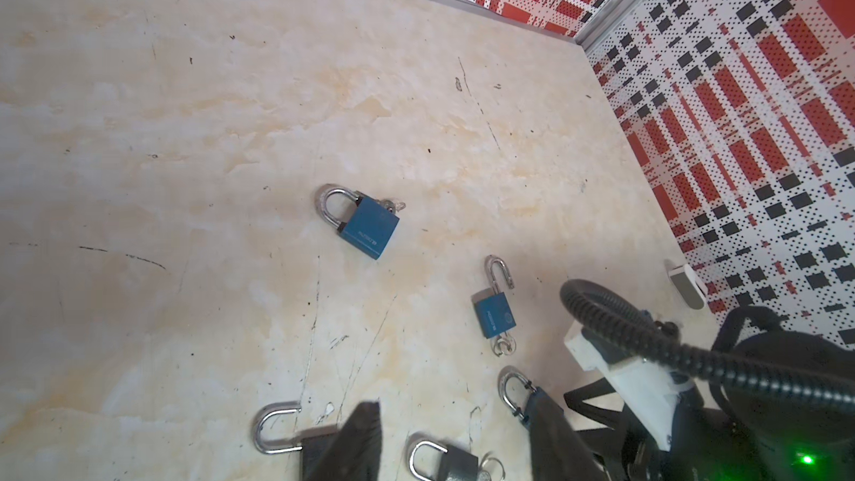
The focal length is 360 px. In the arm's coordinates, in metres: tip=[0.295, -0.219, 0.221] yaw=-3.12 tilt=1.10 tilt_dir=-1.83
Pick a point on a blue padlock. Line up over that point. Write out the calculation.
Blue padlock: pixel (496, 317)
Where the gripper would land: (306, 449)
Offset right in the picture ≈ 0.156 m
Offset up in the picture ≈ 0.105 m
Picture right, in the arm's axes = (cos(yaw), sin(yaw)) = (cos(-3.12), sin(-3.12)) = (-1.000, -0.022)
Picture up, in the arm's axes = (-sin(yaw), cos(yaw)) = (0.022, -1.000)
Move = offset right × picture right + offset up × picture up = 0.156 × (-1.000, -0.022) + 0.105 × (0.022, -1.000) = (-0.154, -0.108) m
Target = tip + move = (0.295, -0.219) + (-0.154, -0.108) = (0.141, -0.327) m
Distance to move = √((-0.154)² + (-0.108)²) = 0.188 m
Lined up to begin with (within 0.02 m)? 0.188 ≥ 0.02, so no
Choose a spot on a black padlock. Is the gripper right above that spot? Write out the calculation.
Black padlock: pixel (460, 466)
Where the gripper would land: (306, 449)
Offset right in the picture ≈ 0.118 m
Offset up in the picture ≈ -0.010 m
Picture right, in the arm's axes = (cos(yaw), sin(yaw)) = (cos(-3.12), sin(-3.12)) = (-1.000, -0.022)
Picture up, in the arm's axes = (-sin(yaw), cos(yaw)) = (0.022, -1.000)
Move = offset right × picture right + offset up × picture up = 0.118 × (-1.000, -0.022) + (-0.010) × (0.022, -1.000) = (-0.118, 0.007) m
Target = tip + move = (0.295, -0.219) + (-0.118, 0.007) = (0.177, -0.212) m
Distance to move = √((-0.118)² + 0.007²) = 0.118 m
Lined up (within 0.02 m)? 0.118 ≥ 0.02, so no
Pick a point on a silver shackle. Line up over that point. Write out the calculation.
Silver shackle: pixel (492, 261)
Where the gripper would land: (306, 449)
Offset right in the picture ≈ 0.161 m
Offset up in the picture ≈ 0.165 m
Picture right, in the arm's axes = (cos(yaw), sin(yaw)) = (cos(-3.12), sin(-3.12)) = (-1.000, -0.022)
Picture up, in the arm's axes = (-sin(yaw), cos(yaw)) = (0.022, -1.000)
Move = offset right × picture right + offset up × picture up = 0.161 × (-1.000, -0.022) + 0.165 × (0.022, -1.000) = (-0.157, -0.169) m
Target = tip + move = (0.295, -0.219) + (-0.157, -0.169) = (0.138, -0.388) m
Distance to move = √((-0.157)² + (-0.169)²) = 0.231 m
Lined up to begin with (within 0.02 m)? 0.231 ≥ 0.02, so no
